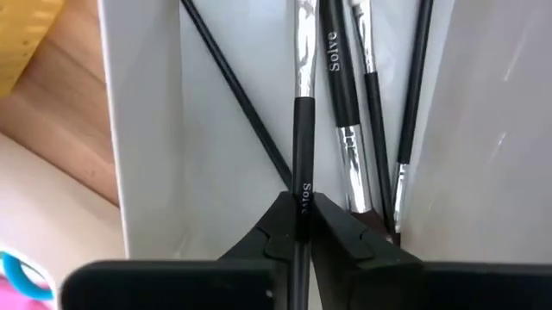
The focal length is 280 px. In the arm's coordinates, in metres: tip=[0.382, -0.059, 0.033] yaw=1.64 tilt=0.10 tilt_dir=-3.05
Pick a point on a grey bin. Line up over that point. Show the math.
Grey bin: pixel (147, 129)
Spot straight below the gripper: (297, 174)
Offset right in the image ≈ -0.059 m
Offset up in the image ≈ 0.028 m
Image right, in the arm's axes = (cos(yaw), sin(yaw)) = (cos(1.64), sin(1.64)) = (-0.069, 0.998)
Image up, in the arm's axes = (-sin(yaw), cos(yaw)) = (-0.998, -0.069)
Move = offset right × image right + offset up × image up = -0.059 × (-0.069, 0.998) + 0.028 × (-0.998, -0.069) = (-0.024, -0.061) m
Target = tip + move = (0.382, -0.059) + (-0.024, -0.061) = (0.358, -0.120) m
Distance to move = √((-0.024)² + (-0.061)²) = 0.066 m
Lined up before moving (within 0.02 m)? 0.066 ≥ 0.02, so no
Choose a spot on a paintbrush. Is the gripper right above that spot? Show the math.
Paintbrush: pixel (301, 129)
Spot straight below the gripper: (297, 174)
Offset right in the image ≈ -0.002 m
Offset up in the image ≈ 0.029 m
Image right, in the arm's axes = (cos(yaw), sin(yaw)) = (cos(1.64), sin(1.64)) = (-0.069, 0.998)
Image up, in the arm's axes = (-sin(yaw), cos(yaw)) = (-0.998, -0.069)
Move = offset right × image right + offset up × image up = -0.002 × (-0.069, 0.998) + 0.029 × (-0.998, -0.069) = (-0.029, -0.004) m
Target = tip + move = (0.382, -0.059) + (-0.029, -0.004) = (0.353, -0.063) m
Distance to move = √((-0.029)² + (-0.004)²) = 0.029 m
Lined up (within 0.02 m)? 0.029 ≥ 0.02, so no
